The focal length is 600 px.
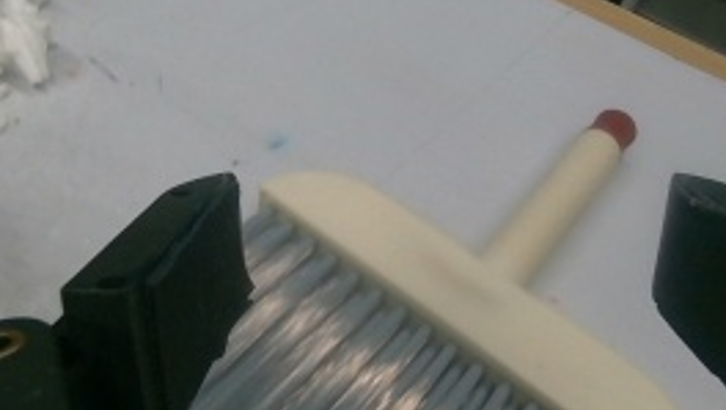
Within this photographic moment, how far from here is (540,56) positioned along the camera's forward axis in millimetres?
359

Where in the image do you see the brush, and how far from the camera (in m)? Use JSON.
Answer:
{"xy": [468, 345], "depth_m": 0.183}

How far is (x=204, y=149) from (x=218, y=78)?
5.1cm

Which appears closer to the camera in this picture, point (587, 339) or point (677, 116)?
point (587, 339)

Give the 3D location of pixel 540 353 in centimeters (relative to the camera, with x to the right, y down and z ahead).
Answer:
(5.5, 4.6, 18.2)

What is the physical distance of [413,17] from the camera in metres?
0.362

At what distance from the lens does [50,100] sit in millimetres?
249

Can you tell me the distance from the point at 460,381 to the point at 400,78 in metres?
0.180

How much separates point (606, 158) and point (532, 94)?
6.2 cm

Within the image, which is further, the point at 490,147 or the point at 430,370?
the point at 490,147

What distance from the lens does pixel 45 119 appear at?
241 millimetres

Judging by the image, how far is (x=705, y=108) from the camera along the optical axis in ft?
1.161

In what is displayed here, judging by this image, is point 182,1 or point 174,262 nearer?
point 174,262

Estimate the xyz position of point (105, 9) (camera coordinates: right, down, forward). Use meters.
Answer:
(-0.128, -0.098, 0.304)

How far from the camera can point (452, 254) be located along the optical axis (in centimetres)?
20.7

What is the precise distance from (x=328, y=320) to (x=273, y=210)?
1.82 inches

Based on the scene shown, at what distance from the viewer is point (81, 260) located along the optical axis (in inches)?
7.89

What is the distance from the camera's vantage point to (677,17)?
4.820ft
